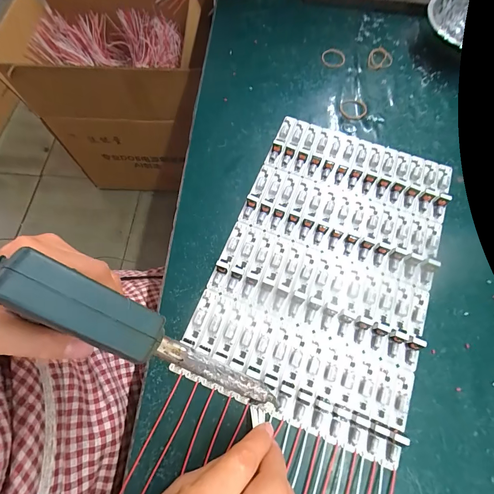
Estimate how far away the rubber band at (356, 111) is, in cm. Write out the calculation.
Endpoints: (338, 110), (367, 110)
Actual size ≈ 3.4 cm
Size in the image = 367 - 338 = 29 px
Focal length ≈ 300 px
Depth = focal length × actual size / size in the image = 300 × 3.4 / 29 = 35.2 cm
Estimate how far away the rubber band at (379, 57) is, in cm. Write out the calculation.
Endpoints: (367, 58), (392, 58)
Actual size ≈ 3.2 cm
Size in the image = 392 - 367 = 25 px
Depth = focal length × actual size / size in the image = 300 × 3.2 / 25 = 38.4 cm
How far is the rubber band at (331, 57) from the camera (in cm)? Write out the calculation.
Endpoints: (320, 58), (345, 58)
Actual size ≈ 3.2 cm
Size in the image = 345 - 320 = 25 px
Depth = focal length × actual size / size in the image = 300 × 3.2 / 25 = 38.4 cm
